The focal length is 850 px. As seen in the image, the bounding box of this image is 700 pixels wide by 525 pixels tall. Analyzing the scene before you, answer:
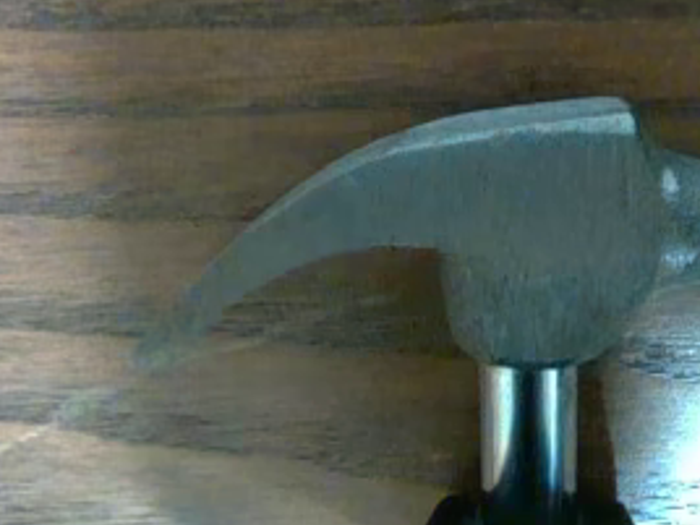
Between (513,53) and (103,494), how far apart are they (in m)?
0.069

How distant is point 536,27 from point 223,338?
4.7cm

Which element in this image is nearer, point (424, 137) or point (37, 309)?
point (424, 137)

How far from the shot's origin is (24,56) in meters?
0.092

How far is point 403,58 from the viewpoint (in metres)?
0.083

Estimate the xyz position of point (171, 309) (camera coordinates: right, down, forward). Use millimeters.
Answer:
(-18, 5, 97)

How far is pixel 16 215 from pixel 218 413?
0.029 m

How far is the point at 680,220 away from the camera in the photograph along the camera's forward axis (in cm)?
7.1

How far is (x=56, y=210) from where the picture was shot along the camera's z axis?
0.317ft

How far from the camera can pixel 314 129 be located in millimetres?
87

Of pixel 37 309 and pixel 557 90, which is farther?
pixel 37 309

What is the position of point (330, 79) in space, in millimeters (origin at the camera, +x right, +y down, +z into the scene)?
(-2, -18, 85)

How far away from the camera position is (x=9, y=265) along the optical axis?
0.328 ft

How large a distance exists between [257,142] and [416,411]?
0.109 ft

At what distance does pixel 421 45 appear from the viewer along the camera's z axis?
3.24 inches

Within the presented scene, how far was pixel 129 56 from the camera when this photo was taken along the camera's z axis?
89mm

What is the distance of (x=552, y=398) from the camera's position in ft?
0.267

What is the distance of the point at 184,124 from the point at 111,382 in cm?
3.1

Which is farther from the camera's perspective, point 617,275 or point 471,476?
point 471,476

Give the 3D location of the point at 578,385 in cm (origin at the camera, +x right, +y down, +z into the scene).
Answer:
(2.5, 1.3, 8.9)

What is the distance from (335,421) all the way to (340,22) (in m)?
0.043
